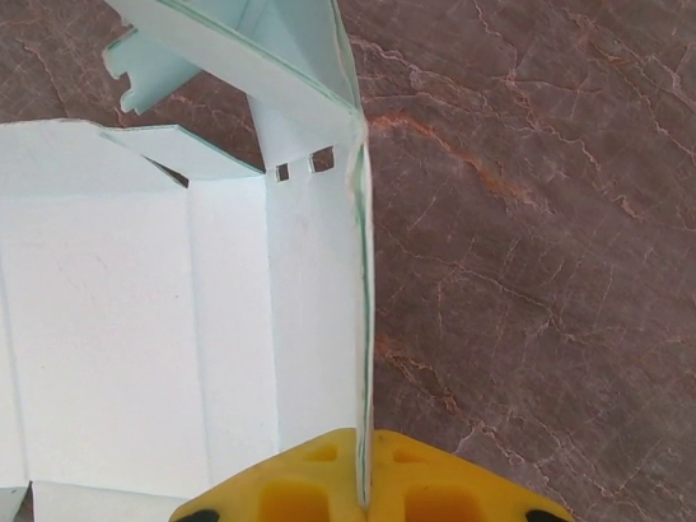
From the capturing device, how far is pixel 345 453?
81 mm

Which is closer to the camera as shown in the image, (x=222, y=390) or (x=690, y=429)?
(x=222, y=390)

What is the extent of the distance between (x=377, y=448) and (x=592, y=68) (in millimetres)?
240

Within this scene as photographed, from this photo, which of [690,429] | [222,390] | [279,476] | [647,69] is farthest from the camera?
[647,69]

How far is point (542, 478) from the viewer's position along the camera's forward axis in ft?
0.747

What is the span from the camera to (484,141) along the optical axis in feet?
0.813

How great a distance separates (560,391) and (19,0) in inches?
13.91

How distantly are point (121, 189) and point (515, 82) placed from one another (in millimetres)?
192

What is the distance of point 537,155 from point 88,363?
0.227 m

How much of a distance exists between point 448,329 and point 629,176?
11.7 cm

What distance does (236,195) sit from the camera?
7.97 inches

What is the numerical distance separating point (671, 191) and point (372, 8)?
17.8cm

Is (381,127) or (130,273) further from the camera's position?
(381,127)

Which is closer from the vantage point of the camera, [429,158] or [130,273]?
[130,273]

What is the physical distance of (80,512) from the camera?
21.5cm

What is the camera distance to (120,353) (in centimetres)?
21.0

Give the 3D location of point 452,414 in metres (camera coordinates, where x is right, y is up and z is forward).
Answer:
(0.050, -0.074, 0.235)

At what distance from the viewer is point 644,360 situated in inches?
9.00

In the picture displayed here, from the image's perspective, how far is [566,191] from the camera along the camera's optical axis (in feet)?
0.790

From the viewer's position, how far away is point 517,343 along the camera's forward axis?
0.773 ft

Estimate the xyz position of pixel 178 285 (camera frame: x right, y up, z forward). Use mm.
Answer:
(-68, -10, 203)

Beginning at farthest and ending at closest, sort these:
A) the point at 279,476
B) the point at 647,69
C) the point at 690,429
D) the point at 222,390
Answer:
the point at 647,69
the point at 690,429
the point at 222,390
the point at 279,476

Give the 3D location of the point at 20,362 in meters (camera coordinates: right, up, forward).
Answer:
(-0.140, -0.043, 0.217)
